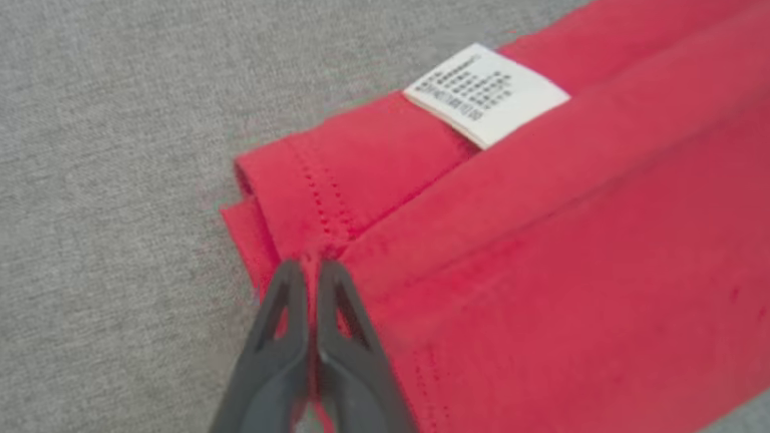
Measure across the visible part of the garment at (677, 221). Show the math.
Physical span ≈ 13.2 cm
Edge pixels: (580, 9), (756, 393)
Span in the image = √((756 − 580)² + (393 − 9)²) = 422 px
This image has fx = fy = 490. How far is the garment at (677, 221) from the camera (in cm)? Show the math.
Depth = focal length × physical span ÷ span in the image = 490 × 13.2 ÷ 422 = 15.3 cm
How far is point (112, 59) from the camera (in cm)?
14.1
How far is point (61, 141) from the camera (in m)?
0.14
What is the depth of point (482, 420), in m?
0.13
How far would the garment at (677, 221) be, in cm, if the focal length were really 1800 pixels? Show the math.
Depth = focal length × physical span ÷ span in the image = 1800 × 13.2 ÷ 422 = 56.3 cm
